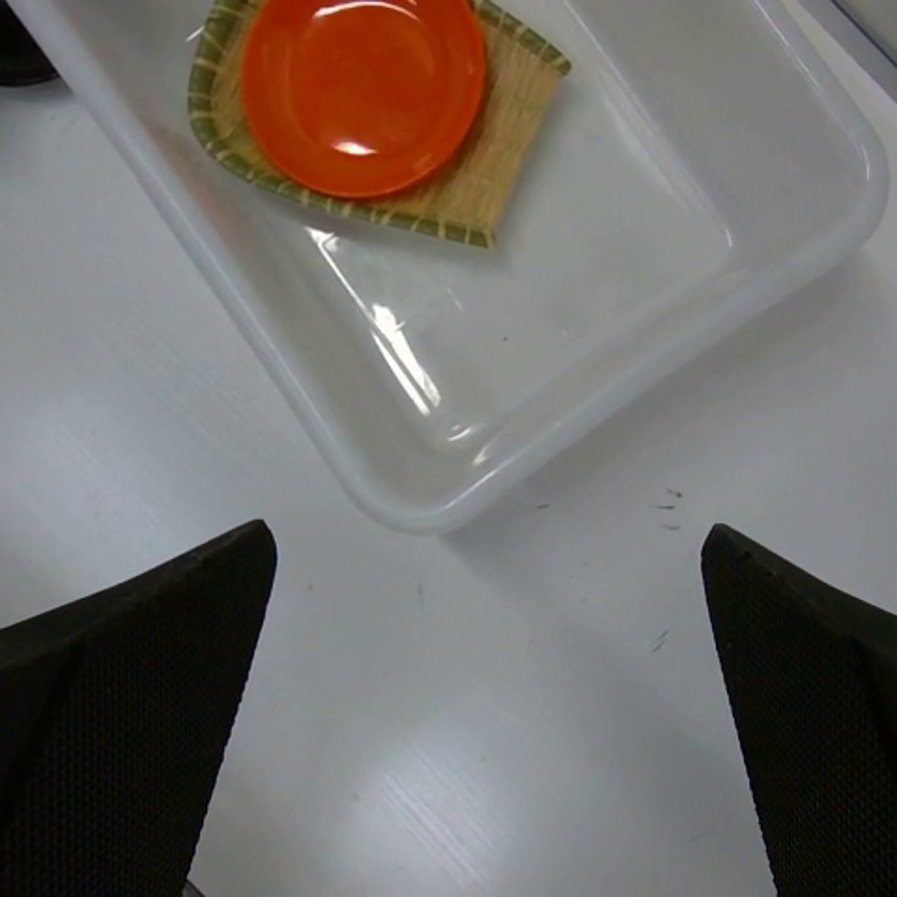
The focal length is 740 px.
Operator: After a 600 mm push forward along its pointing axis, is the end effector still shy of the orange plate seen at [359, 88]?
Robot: No
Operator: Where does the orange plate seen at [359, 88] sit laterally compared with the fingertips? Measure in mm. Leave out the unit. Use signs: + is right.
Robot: -92
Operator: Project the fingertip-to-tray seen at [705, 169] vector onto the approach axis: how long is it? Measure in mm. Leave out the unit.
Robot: 353
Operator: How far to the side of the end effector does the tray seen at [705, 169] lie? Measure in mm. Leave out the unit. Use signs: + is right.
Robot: +124
